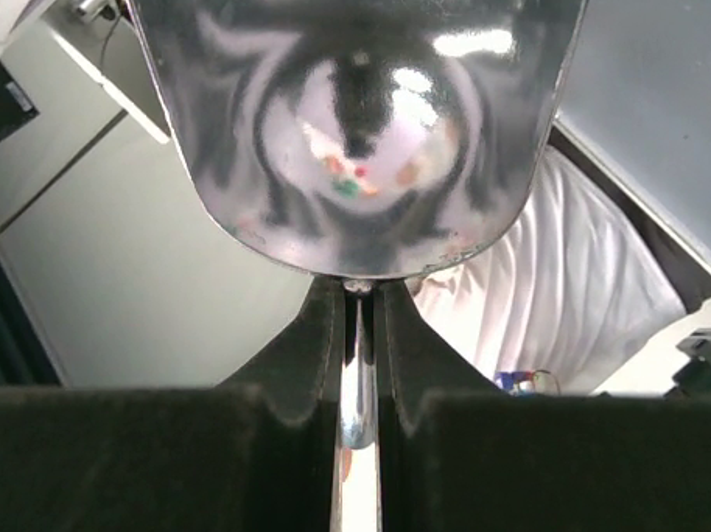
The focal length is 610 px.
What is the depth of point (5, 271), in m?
3.18
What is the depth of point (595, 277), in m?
0.92
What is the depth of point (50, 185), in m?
3.21
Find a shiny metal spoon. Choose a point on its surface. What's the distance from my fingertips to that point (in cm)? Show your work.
Where the fingertips would meet: pixel (365, 275), depth ≈ 14.9 cm
Shiny metal spoon: pixel (327, 50), depth ≈ 9.0 cm
Forward = object depth - fingertip depth = 9.0 - 14.9 = -5.9 cm
Right of the fingertips ≈ -0.5 cm
Down from the fingertips ≈ -4.1 cm
Distance = √(forward² + right² + down²) = √((-5.9)² + (-0.5)² + (-4.1)²) = 7.2 cm
